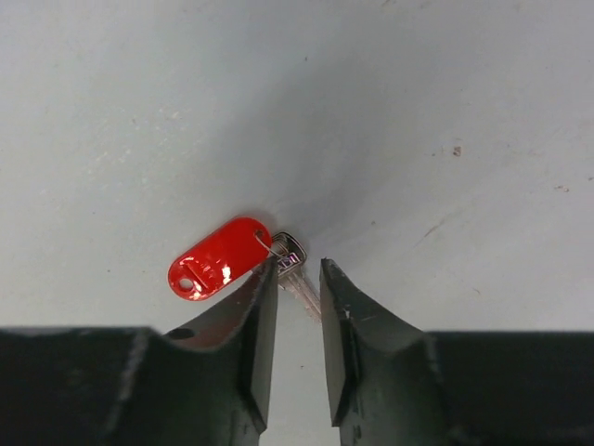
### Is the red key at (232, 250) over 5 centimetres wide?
No.

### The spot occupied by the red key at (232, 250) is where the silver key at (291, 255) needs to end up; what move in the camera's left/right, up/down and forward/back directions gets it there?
2.4 centimetres to the left, 0.2 centimetres up, 0.6 centimetres back.

